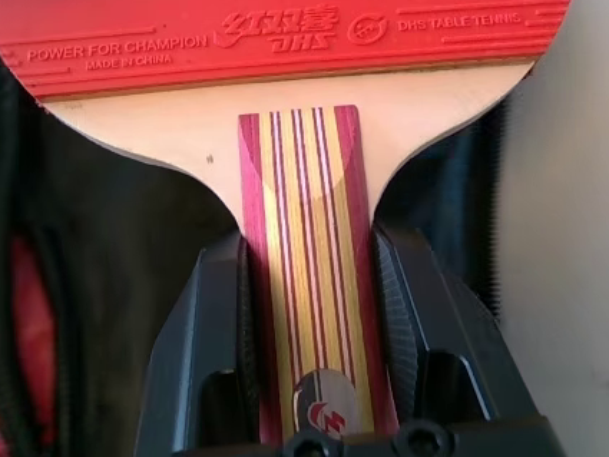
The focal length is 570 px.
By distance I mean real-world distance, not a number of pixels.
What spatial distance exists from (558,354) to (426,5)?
0.097m

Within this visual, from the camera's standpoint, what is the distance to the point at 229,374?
0.082 m

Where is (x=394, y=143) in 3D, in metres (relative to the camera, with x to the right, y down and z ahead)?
(0.020, -0.019, 0.125)

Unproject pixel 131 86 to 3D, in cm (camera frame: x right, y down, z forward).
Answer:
(-3.8, -3.1, 12.4)

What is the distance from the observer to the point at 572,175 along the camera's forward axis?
0.516 feet

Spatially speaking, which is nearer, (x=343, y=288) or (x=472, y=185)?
(x=343, y=288)

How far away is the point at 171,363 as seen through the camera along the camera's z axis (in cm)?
8.6

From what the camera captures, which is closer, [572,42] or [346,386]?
[346,386]

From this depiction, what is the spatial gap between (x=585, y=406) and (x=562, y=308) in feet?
0.084

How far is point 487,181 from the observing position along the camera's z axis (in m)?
0.161

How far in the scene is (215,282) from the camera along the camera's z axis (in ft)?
0.338

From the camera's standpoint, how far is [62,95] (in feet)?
0.406

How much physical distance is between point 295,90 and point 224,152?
0.021 m

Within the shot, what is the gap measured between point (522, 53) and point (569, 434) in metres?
0.099

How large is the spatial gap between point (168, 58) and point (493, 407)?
95 millimetres

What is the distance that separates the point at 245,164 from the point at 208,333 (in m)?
0.044

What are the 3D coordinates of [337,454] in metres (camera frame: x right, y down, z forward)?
(0.004, 0.025, 0.064)

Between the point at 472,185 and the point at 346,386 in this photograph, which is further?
the point at 472,185

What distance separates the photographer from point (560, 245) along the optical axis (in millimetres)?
155

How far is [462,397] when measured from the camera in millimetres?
84

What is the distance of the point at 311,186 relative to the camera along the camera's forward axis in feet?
0.390
